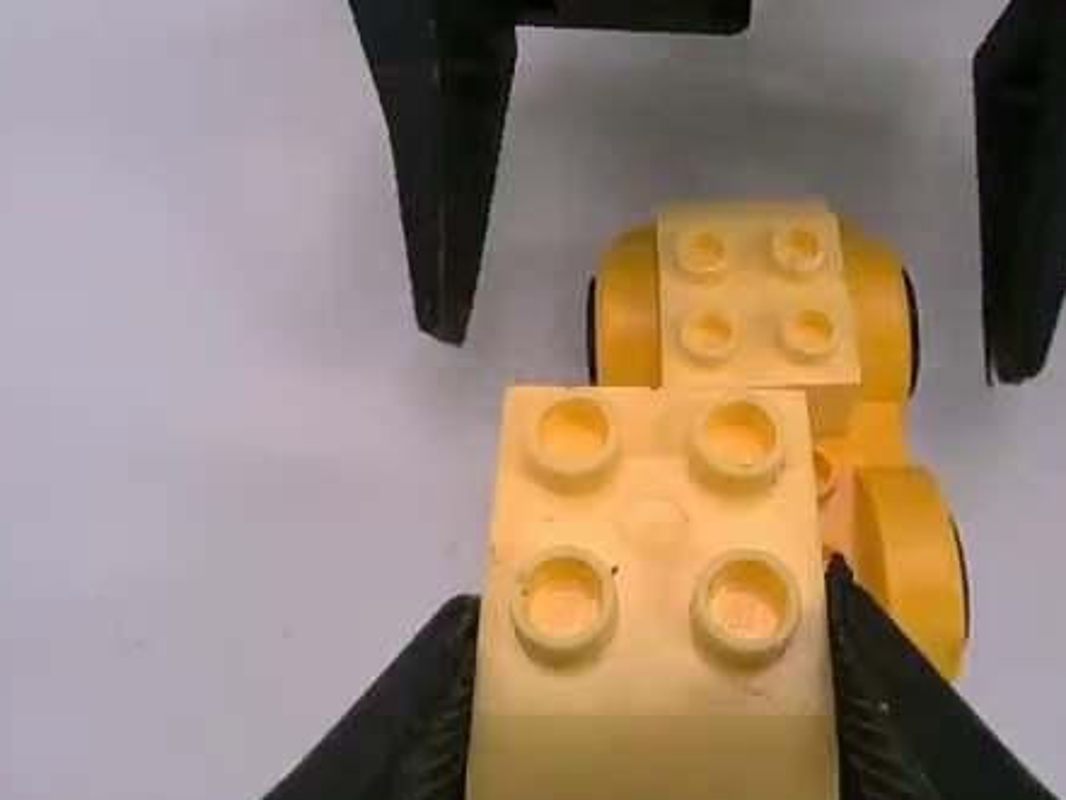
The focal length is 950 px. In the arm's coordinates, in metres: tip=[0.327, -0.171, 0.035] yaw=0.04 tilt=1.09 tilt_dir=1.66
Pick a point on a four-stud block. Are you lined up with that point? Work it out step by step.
Four-stud block: pixel (653, 603)
Where the gripper would land, going straight down: (656, 641)
Gap right in the picture ~ 0.001 m
Gap up in the picture ~ 0.001 m
Picture right, in the arm's axes = (cos(yaw), sin(yaw)) = (cos(0.04), sin(0.04)) = (0.999, 0.040)
Picture up, in the arm's axes = (-sin(yaw), cos(yaw)) = (-0.040, 0.999)
Move = gap right * picture right + gap up * picture up = 0.001 * (0.999, 0.040) + 0.001 * (-0.040, 0.999) = (0.001, 0.001) m
New position = tip + move = (0.327, -0.171) + (0.001, 0.001) = (0.328, -0.170) m
Distance to move = sqrt(0.001**2 + 0.001**2) = 0.001 m
Lined up (within 0.02 m)? 0.001 < 0.02, so yes
